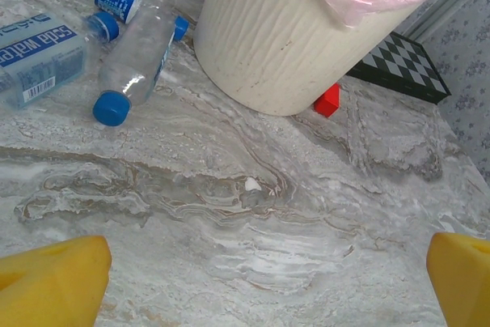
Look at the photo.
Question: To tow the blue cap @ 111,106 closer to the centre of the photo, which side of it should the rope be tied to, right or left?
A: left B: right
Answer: B

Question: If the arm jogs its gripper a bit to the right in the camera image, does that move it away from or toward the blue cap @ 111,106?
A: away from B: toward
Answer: A

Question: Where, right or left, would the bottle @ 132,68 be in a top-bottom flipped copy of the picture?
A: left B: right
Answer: A

